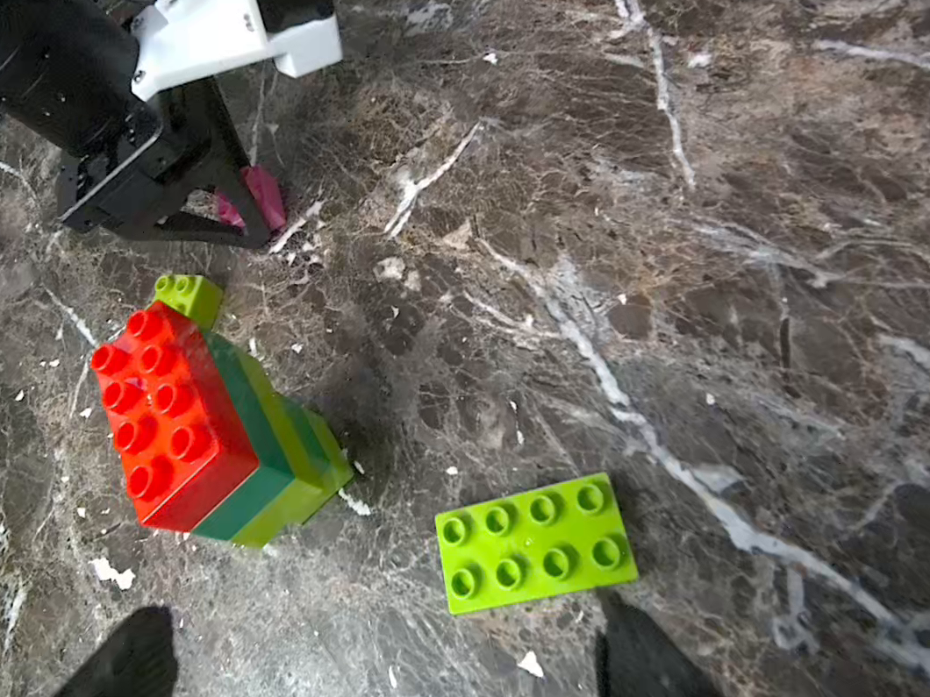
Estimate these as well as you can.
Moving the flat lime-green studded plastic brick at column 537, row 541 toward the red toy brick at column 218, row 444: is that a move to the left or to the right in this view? left
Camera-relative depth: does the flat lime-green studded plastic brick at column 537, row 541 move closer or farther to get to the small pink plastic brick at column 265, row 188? farther
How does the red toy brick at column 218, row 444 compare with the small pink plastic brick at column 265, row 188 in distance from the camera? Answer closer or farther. closer
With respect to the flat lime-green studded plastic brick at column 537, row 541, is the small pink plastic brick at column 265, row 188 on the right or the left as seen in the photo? left
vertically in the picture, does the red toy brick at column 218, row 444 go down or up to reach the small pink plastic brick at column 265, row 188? up
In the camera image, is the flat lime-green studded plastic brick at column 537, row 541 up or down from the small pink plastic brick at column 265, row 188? down
